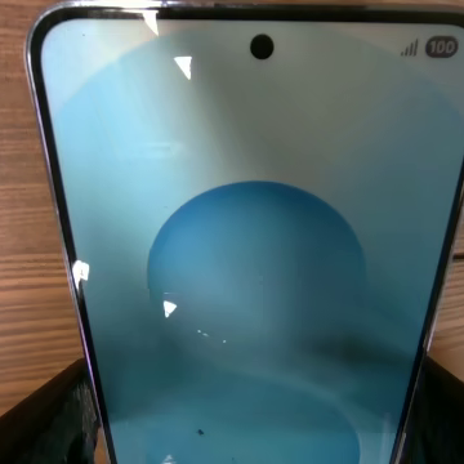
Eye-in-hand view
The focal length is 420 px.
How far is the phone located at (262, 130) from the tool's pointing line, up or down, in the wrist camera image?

up: 5.7 cm

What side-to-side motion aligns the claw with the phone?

right: 0.2 cm

